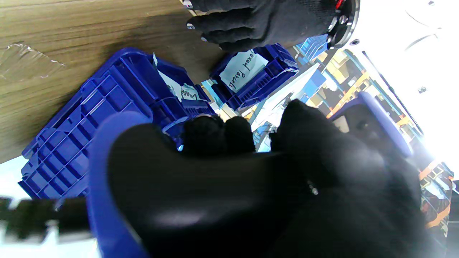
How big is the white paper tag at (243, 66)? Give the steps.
True size ≈ 12.9 cm
Opposite edges: (224, 83), (258, 54)
Size in pixels = sqrt((258 - 224)^2 + (83 - 54)^2) = 45 px
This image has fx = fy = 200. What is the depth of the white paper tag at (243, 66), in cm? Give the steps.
Depth = focal length * true size / size in pixels = 200 * 12.9 / 45 = 57.3 cm
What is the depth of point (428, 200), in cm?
87.9
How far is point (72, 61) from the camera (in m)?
0.26
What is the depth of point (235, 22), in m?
0.25
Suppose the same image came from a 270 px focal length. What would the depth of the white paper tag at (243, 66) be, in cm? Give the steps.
Depth = focal length * true size / size in pixels = 270 * 12.9 / 45 = 77.4 cm
